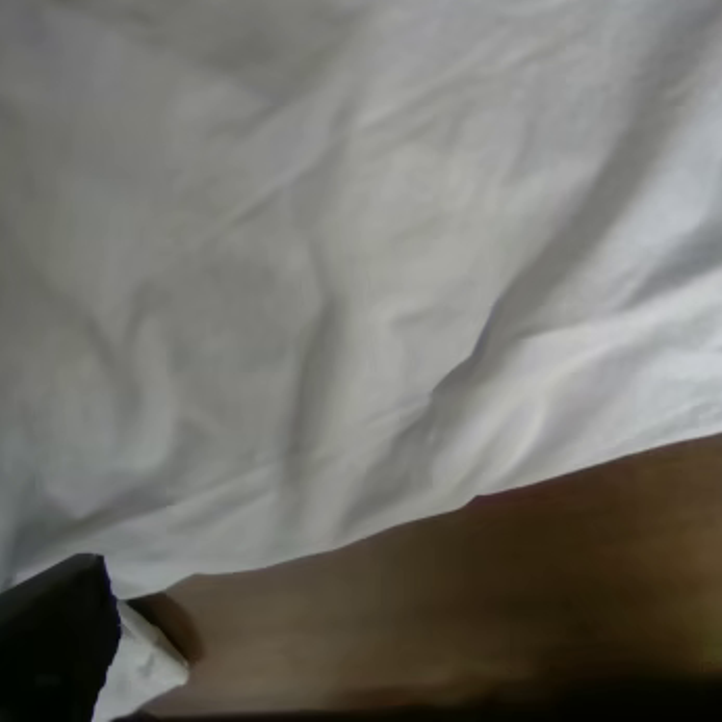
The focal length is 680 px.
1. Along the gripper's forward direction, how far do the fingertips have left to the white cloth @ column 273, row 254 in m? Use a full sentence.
Along the gripper's pointing direction, the white cloth @ column 273, row 254 lies ahead of the fingertips by 0.207m.
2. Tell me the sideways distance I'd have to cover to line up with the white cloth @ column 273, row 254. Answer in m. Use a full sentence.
The sideways correction needed to align the end effector with the white cloth @ column 273, row 254 is 0.067m left.
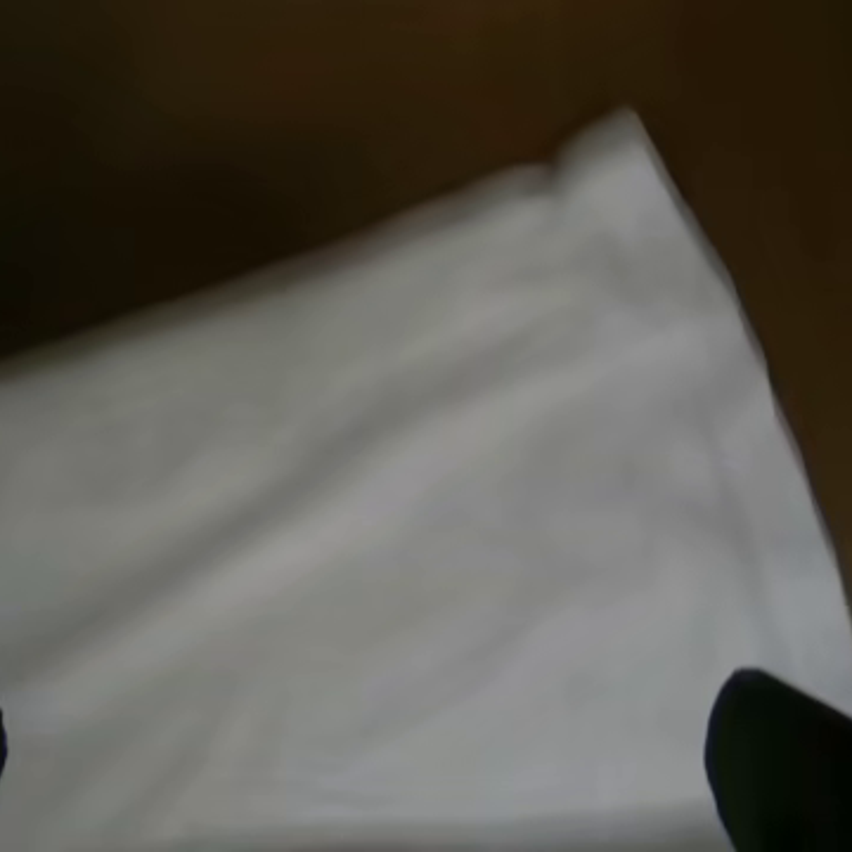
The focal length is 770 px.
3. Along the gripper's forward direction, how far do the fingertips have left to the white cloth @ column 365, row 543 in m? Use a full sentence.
Along the gripper's pointing direction, the white cloth @ column 365, row 543 lies ahead of the fingertips by 0.149m.
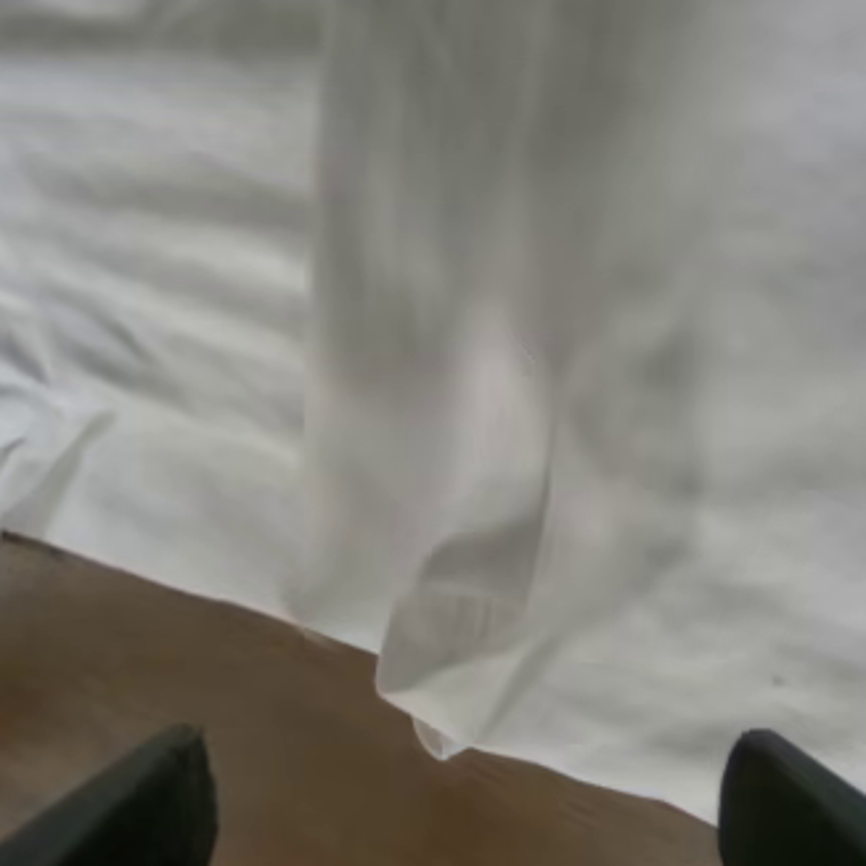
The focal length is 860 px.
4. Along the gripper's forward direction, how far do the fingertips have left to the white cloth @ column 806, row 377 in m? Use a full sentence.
Along the gripper's pointing direction, the white cloth @ column 806, row 377 lies ahead of the fingertips by 0.076m.
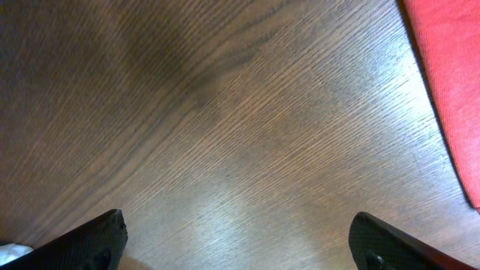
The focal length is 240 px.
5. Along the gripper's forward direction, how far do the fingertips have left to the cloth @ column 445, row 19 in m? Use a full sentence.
Along the gripper's pointing direction, the cloth @ column 445, row 19 lies ahead of the fingertips by 0.067m.
